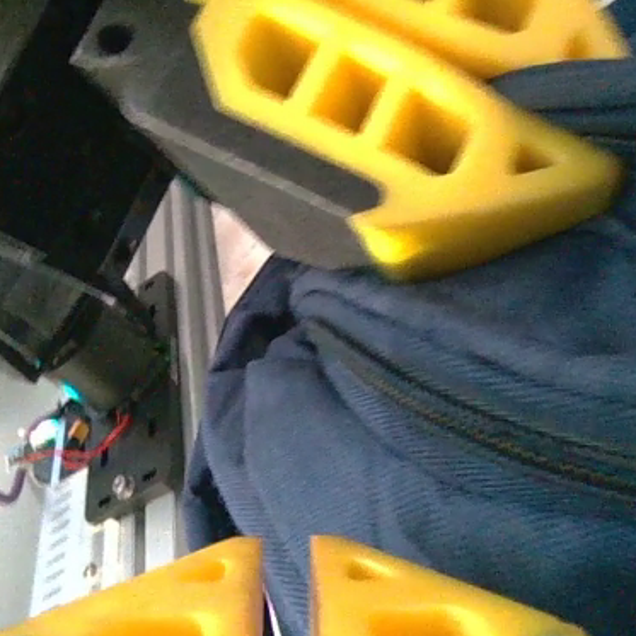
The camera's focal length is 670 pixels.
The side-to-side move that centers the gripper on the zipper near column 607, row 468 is 0.04 metres to the right.
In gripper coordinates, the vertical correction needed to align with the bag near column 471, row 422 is 0.02 metres up.
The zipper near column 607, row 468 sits 0.08 metres from the camera.
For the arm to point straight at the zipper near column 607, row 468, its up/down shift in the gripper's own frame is 0.02 metres up.
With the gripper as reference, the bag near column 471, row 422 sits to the right.
